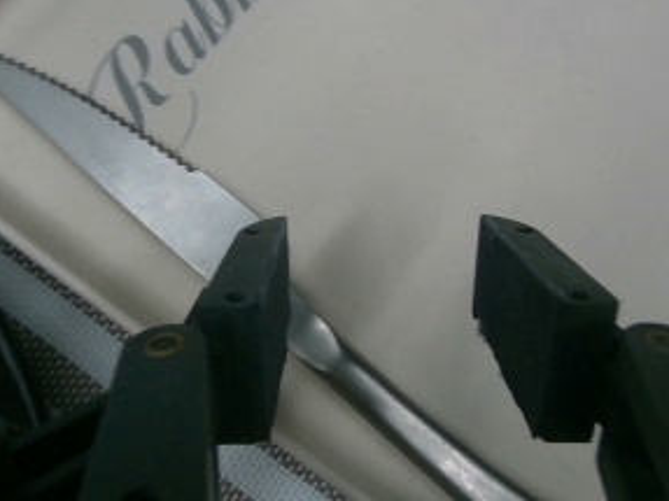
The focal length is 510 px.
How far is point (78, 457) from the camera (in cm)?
6.0
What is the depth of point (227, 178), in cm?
13.7
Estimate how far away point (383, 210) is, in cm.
13.9
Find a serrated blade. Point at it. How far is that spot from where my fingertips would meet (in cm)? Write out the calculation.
Where the fingertips would meet: pixel (388, 250), depth ≈ 11.2 cm
Serrated blade: pixel (187, 208), depth ≈ 13.3 cm
Ahead = object depth − fingertip depth = 13.3 − 11.2 = 2.1 cm
Right of the fingertips ≈ -5.1 cm
Down from the fingertips ≈ -1.0 cm
Distance = √(ahead² + right² + down²) = √(2.1² + (-5.1)² + (-1.0)²) = 5.6 cm
